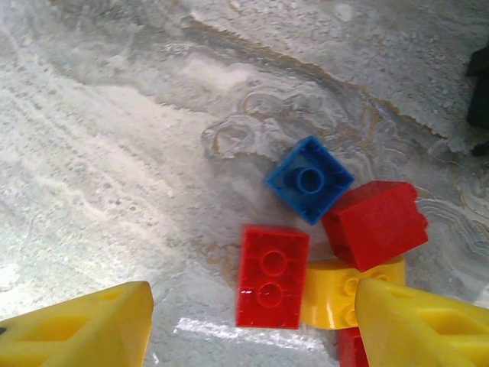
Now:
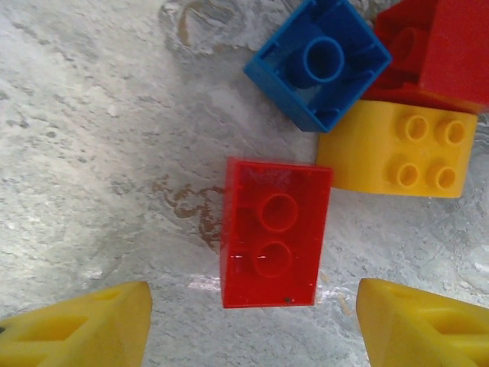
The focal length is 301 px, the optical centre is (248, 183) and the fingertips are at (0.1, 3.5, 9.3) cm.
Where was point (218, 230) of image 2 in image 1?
[234, 273]
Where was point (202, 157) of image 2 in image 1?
[225, 223]
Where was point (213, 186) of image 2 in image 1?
[232, 243]
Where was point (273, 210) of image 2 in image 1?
[270, 262]
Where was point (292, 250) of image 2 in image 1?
[282, 289]
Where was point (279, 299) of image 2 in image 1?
[274, 323]
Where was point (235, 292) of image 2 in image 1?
[244, 316]
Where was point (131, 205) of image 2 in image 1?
[178, 254]
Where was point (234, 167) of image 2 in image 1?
[244, 230]
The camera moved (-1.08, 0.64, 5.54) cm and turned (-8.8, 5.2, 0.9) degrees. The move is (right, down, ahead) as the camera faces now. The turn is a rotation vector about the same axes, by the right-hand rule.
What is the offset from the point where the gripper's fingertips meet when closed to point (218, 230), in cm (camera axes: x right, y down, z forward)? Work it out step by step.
Same point in image 1: (234, 273)
Lens distortion: small, but the parallax is too slight for a reliable depth
Depth by eye ≈ 11.6 cm
Right of the camera = (x - centre x) · depth / focal length = (218 - 248) · 11.6 / 301 = -1.2 cm
Down from the camera = (y - centre y) · depth / focal length = (230 - 183) · 11.6 / 301 = 1.8 cm
Offset = (right, down, depth) - fingertips = (-1.2, 1.8, 11.6) - (0.1, 3.5, 9.3) = (-1.3, -1.7, 2.3) cm
Between the fingers? no
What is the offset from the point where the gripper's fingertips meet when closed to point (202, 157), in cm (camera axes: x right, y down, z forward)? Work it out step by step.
Same point in image 1: (225, 223)
Lens distortion: small
With the camera's turn undone = (225, 223) rotated by (8.8, -5.2, -0.9) degrees = (198, 177)
Parallax in y = 177 - 157 = 20 px
Pixels from centre = 177 - 183 = -6 px
Depth = (focal length · move down - pixels from centre · move ahead) / parallax = (301 · 0.64 - (-6) · 5.54) / 20 = (192.64 - (-33.24)) / 20 = 225.88 / 20 = 11.3 cm
Right of the camera = (x - centre x) · depth / focal length = (202 - 248) · 11.3 / 301 = -1.7 cm
Down from the camera = (y - centre y) · depth / focal length = (157 - 183) · 11.3 / 301 = -1.0 cm
Offset = (right, down, depth) - fingertips = (-1.7, -1.0, 11.3) - (0.1, 3.5, 9.3) = (-1.8, -4.5, 2.0) cm
Between the fingers? no
